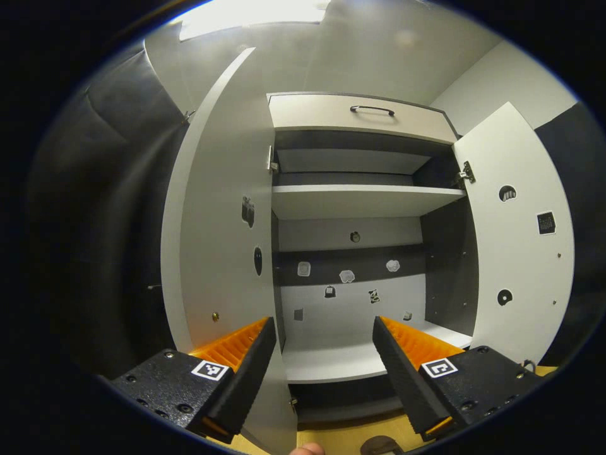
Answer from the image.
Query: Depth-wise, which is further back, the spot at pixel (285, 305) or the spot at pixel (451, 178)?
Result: I'd go with the spot at pixel (285, 305).
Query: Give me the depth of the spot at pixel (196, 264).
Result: I'd estimate 10.6 centimetres.
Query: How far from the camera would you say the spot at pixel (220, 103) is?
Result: It's 12.0 centimetres away.
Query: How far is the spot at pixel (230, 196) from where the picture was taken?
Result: Depth: 16.5 centimetres.
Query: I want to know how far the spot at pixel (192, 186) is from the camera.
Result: Estimated at 10.3 centimetres.
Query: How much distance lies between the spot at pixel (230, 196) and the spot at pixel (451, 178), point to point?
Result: ~54.9 centimetres
